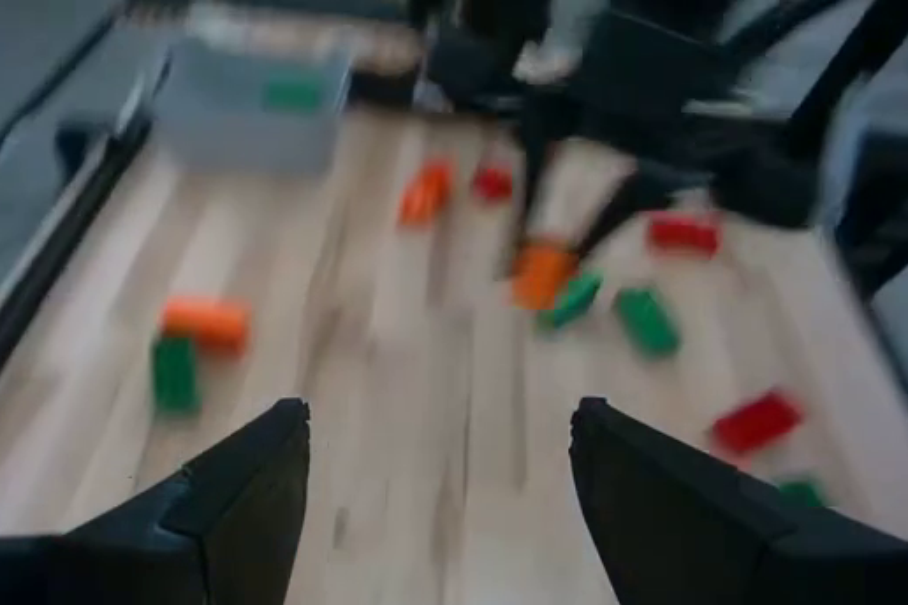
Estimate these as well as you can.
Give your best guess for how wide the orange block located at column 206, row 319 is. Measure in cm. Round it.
4 centimeters
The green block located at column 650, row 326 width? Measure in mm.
38 millimeters
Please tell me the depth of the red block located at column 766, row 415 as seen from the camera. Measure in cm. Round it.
43 centimeters
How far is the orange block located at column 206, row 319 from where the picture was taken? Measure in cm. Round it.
44 centimeters
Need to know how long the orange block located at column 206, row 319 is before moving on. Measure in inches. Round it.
3 inches
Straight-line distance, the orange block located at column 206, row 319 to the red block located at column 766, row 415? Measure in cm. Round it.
43 centimeters
